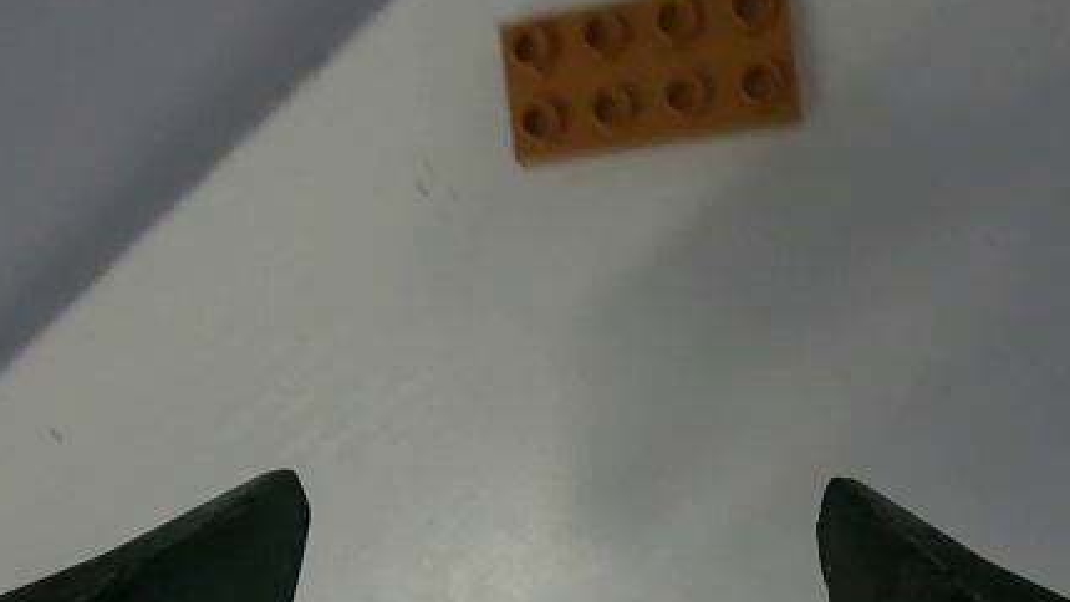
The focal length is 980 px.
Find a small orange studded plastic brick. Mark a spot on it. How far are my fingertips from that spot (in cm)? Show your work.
Where the fingertips would meet: pixel (556, 502), depth ≈ 14.9 cm
Small orange studded plastic brick: pixel (680, 63), depth ≈ 20.8 cm
Forward = object depth - fingertip depth = 20.8 - 14.9 = 5.9 cm
Right of the fingertips ≈ 2.4 cm
Down from the fingertips ≈ -8.6 cm
Distance = √(forward² + right² + down²) = √(5.9² + 2.4² + (-8.6)²) = 10.7 cm
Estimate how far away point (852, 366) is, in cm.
21.2
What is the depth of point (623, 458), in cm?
22.3
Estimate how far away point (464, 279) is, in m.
0.228
